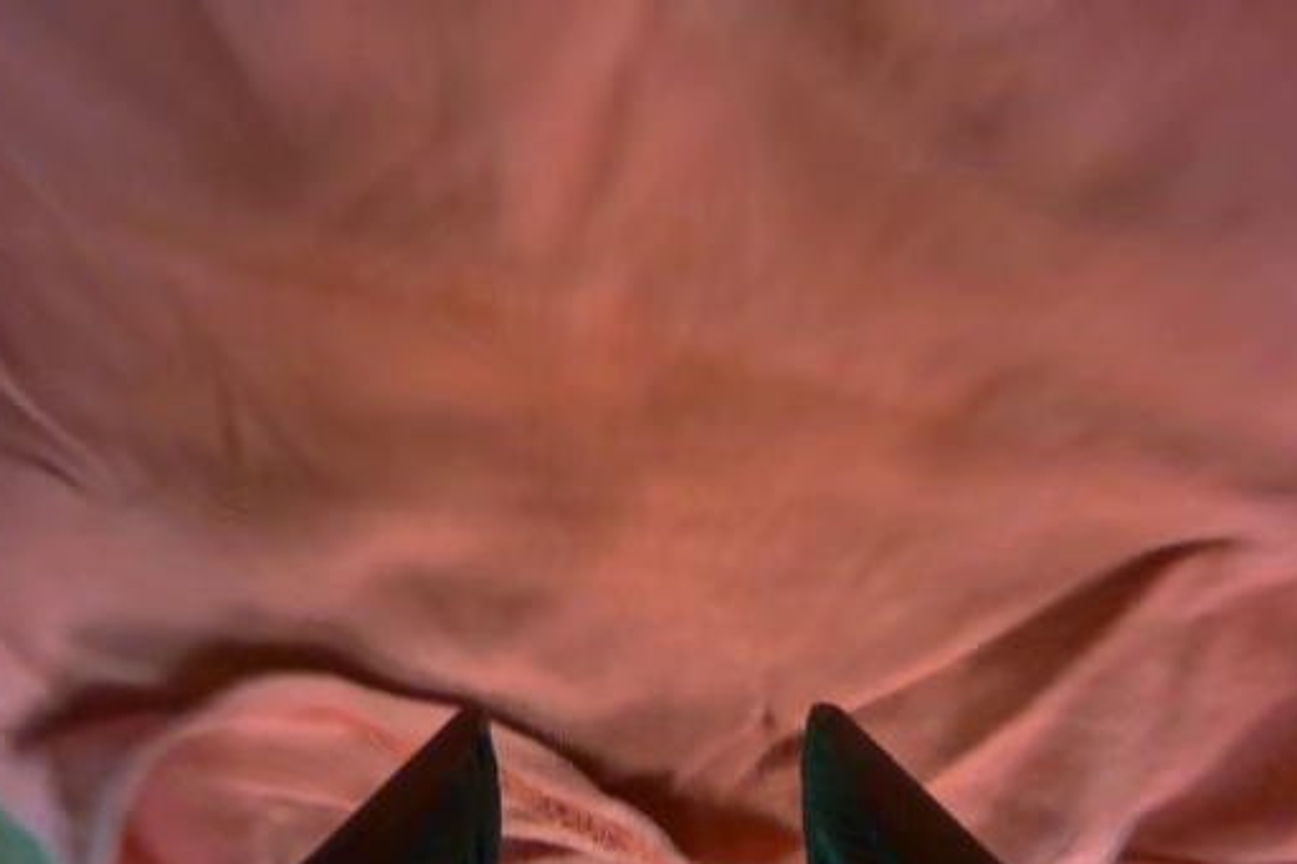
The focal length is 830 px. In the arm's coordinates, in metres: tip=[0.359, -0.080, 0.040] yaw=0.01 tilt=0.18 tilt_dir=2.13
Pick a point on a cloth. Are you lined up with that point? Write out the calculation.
Cloth: pixel (644, 371)
Where the gripper would land: (678, 575)
Error right in the image ~ -0.006 m
Error up in the image ~ 0.035 m
Image right, in the arm's axes = (cos(yaw), sin(yaw)) = (cos(0.01), sin(0.01)) = (1.000, 0.010)
Image up, in the arm's axes = (-sin(yaw), cos(yaw)) = (-0.010, 1.000)
Move = error right * image right + error up * image up = -0.006 * (1.000, 0.010) + 0.035 * (-0.010, 1.000) = (-0.006, 0.035) m
New position = tip + move = (0.359, -0.080) + (-0.006, 0.035) = (0.353, -0.045) m
Length of the move = sqrt((-0.006)**2 + 0.035**2) = 0.036 m
Lined up (within 0.02 m)? 0.036 >= 0.02, so no
